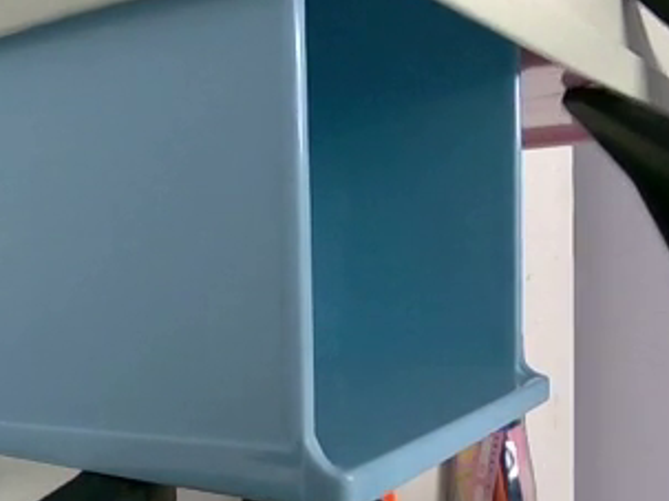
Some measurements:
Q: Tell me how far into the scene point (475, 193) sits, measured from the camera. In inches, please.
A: 6 in.
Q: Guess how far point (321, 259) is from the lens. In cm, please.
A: 17 cm.
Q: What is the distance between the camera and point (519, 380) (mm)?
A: 144 mm.
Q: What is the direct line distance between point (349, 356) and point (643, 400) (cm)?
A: 67 cm.
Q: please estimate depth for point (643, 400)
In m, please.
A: 0.77 m.
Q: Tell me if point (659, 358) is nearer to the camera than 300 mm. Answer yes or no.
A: No.
